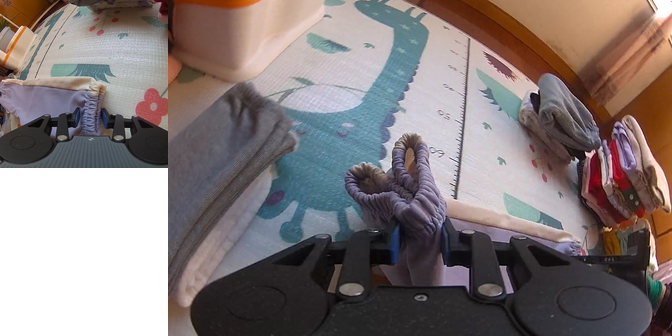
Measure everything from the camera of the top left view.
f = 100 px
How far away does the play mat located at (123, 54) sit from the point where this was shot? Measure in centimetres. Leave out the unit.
17.7
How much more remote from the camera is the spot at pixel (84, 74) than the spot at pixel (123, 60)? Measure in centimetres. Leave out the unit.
4.2
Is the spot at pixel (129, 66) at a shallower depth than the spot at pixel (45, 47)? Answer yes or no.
Yes
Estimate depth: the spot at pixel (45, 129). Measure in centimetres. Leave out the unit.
6.5
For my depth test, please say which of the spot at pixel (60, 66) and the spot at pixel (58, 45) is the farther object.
spot at pixel (58, 45)
